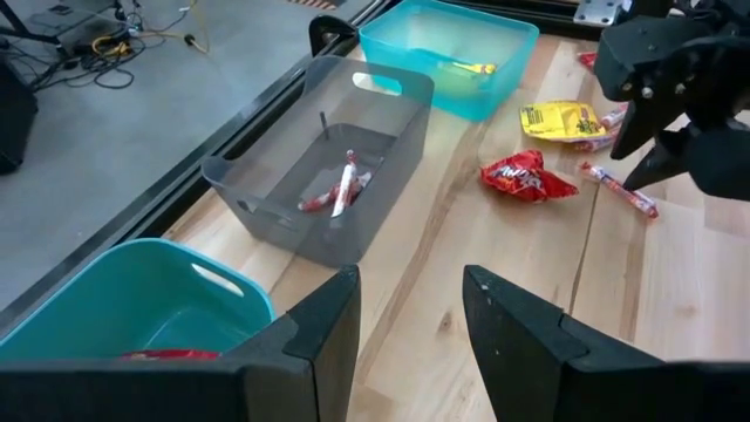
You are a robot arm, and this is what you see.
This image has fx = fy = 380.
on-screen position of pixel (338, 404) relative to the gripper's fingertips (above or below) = Below
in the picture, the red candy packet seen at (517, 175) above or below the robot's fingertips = Above
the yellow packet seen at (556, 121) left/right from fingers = Right: 0.181 meters
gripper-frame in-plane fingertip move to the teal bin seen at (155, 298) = Left: 0.181 meters and down: 0.103 meters
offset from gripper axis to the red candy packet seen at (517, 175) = Right: 0.116 meters and down: 0.029 meters
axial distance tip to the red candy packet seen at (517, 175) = 0.241 meters
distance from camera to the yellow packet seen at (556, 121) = 0.409 meters
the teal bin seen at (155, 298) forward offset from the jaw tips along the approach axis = 0.151 meters
